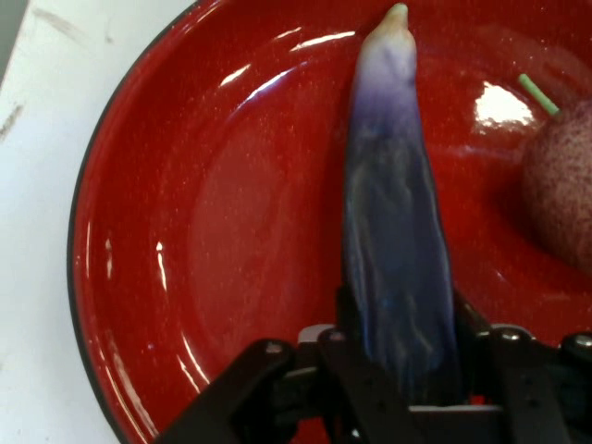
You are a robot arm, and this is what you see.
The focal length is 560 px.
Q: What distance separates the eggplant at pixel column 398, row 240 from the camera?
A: 17.5 centimetres.
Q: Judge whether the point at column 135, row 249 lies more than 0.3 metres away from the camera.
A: No
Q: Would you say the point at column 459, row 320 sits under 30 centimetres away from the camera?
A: Yes
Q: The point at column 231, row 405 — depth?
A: Estimated at 11.0 centimetres.
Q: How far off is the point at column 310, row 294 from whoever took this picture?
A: 22.5 centimetres from the camera.
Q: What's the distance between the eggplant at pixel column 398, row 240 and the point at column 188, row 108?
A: Somewhere around 11.3 centimetres.
